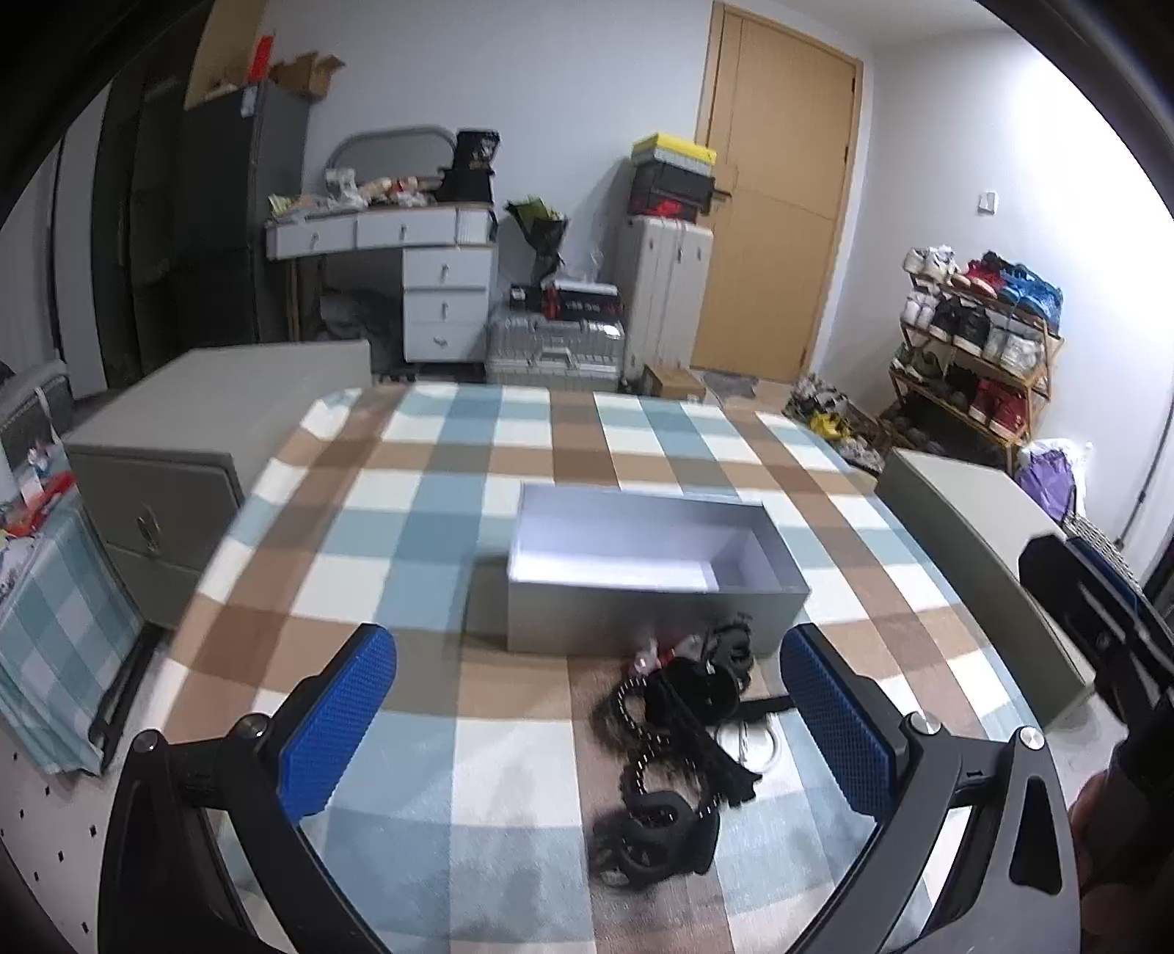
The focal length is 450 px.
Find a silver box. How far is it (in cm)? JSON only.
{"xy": [532, 349], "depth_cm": 146.4}
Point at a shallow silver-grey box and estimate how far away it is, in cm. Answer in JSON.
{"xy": [605, 571], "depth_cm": 33.6}
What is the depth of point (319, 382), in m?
0.481
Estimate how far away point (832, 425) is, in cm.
162.2
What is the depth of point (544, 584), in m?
0.232
